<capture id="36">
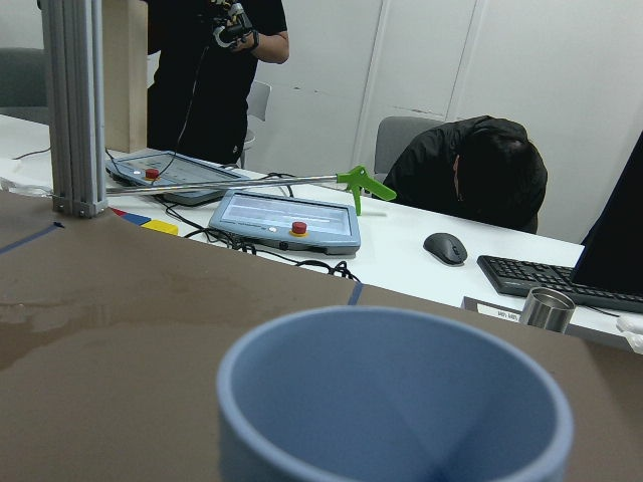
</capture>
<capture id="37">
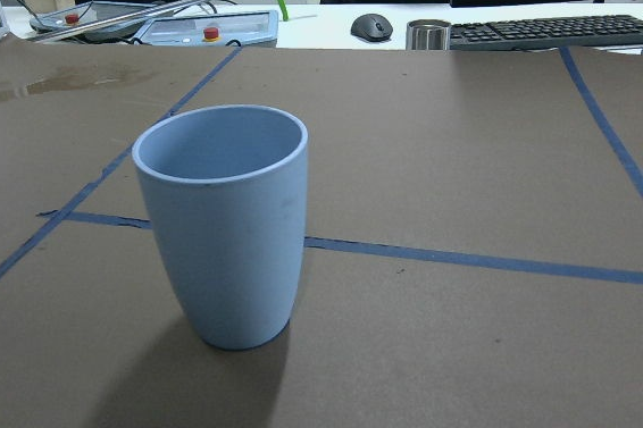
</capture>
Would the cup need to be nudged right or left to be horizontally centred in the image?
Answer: right
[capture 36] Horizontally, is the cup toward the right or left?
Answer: right
